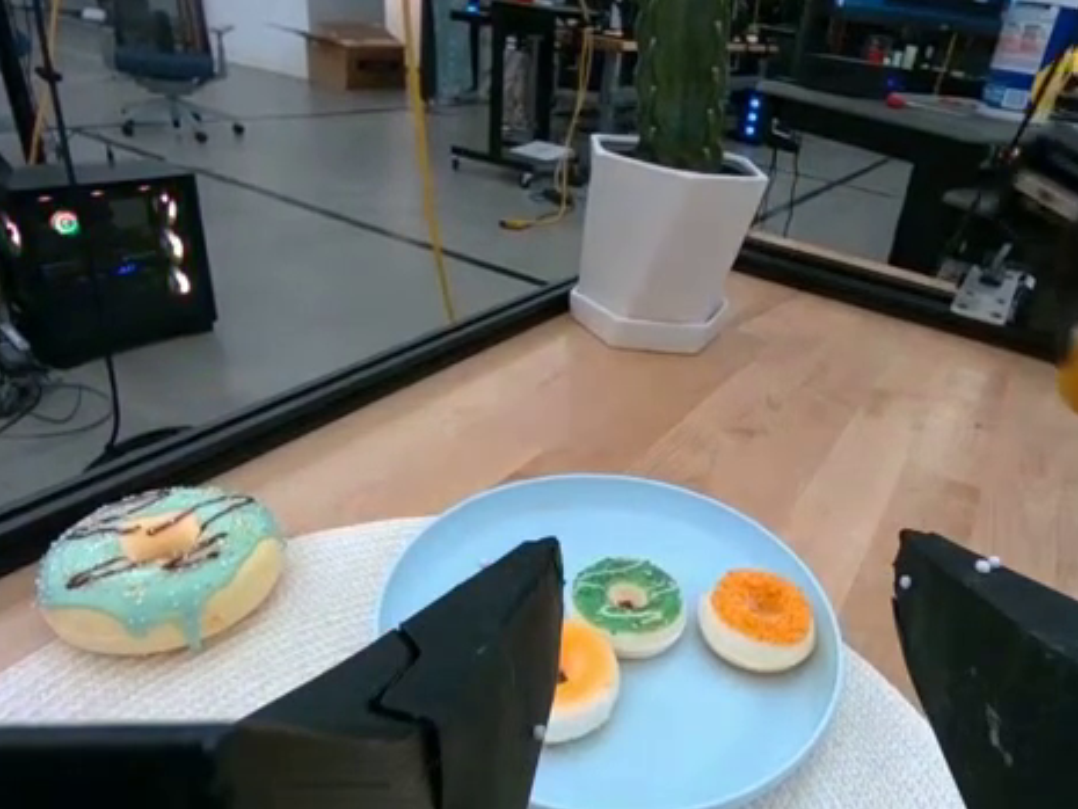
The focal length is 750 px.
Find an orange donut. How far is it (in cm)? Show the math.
Location: (756, 622)
Edge pixels: (701, 621), (812, 621)
Size in pixels = 812 − 701 = 111 px
Physical size ≈ 4.7 cm
Distance from the camera = focal length × physical size ÷ size in pixels = 750 × 4.7 ÷ 111 = 31.8 cm
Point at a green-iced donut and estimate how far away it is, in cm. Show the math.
Location: (629, 596)
Edge pixels: (592, 564), (672, 641)
Size in pixels = √((672 − 592)² + (641 − 564)²) = 111 px
Physical size ≈ 4.9 cm
Distance from the camera = focal length × physical size ÷ size in pixels = 750 × 4.9 ÷ 111 = 33.1 cm
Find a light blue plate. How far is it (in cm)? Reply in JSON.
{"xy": [710, 731], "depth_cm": 28.5}
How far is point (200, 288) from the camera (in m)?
2.277
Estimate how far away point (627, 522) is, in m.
0.381
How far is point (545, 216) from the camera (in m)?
3.822
